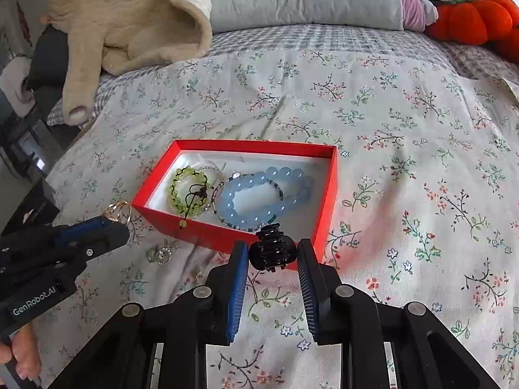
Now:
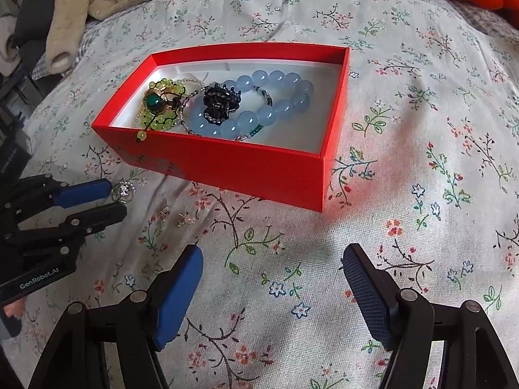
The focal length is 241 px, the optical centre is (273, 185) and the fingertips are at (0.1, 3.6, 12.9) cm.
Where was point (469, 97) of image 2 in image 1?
[447, 157]
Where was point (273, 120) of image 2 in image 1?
[284, 211]
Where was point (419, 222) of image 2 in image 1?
[393, 277]
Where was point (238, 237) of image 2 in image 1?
[257, 295]
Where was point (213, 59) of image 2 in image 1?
[229, 150]
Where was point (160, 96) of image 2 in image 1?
[190, 188]
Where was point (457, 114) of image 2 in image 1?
[434, 177]
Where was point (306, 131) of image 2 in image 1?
[307, 214]
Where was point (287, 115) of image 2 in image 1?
[294, 205]
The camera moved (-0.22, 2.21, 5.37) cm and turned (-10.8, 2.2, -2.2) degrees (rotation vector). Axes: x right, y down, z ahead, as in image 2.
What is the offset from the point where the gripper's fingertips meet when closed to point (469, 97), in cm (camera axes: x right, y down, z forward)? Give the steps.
In image 1: (447, 157)
Lens distortion: too large to triangulate
Depth ~ 17.2 cm
Right of the camera ~ 19.9 cm
Down from the camera ~ -9.0 cm
From the fingertips = (right, down, depth) - fingertips = (19.9, -9.0, 17.2) - (0.1, 3.6, 12.9) = (19.8, -12.6, 4.3) cm
Is that point where the fingertips would close? no
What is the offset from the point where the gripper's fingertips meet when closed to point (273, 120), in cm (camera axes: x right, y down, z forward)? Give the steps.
In image 1: (284, 211)
Lens distortion: small
Without the rotation = (284, 211) rotated by (10.8, -2.2, 2.2) degrees = (275, 166)
Shift in y = 166 - 120 = 46 px
Pixels from centre = 166 - 185 = -19 px
Depth = (focal length * move down - pixels from centre * move ahead) / shift = (241 * 2.21 - (-19) * 5.37) / 46 = (532.61 - (-102.03)) / 46 = 634.64 / 46 = 13.8 cm
Right of the camera = (x - centre x) * depth / focal length = (273 - 273) * 13.8 / 241 = 0.0 cm
Down from the camera = (y - centre y) * depth / focal length = (120 - 185) * 13.8 / 241 = -3.7 cm
From the fingertips = (right, down, depth) - fingertips = (0.0, -3.7, 13.8) - (0.1, 3.6, 12.9) = (-0.1, -7.3, 0.9) cm
Is that point where the fingertips would close? no
